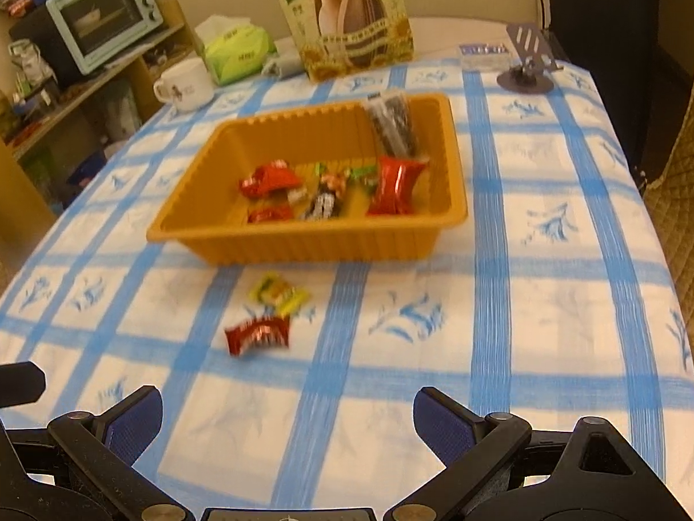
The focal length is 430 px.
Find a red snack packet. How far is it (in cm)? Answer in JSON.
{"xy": [262, 331], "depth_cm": 33.4}
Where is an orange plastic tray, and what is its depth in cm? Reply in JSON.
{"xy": [204, 212], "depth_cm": 44.1}
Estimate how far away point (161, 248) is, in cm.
47.5
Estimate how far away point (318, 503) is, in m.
0.25
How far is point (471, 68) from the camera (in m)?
0.56
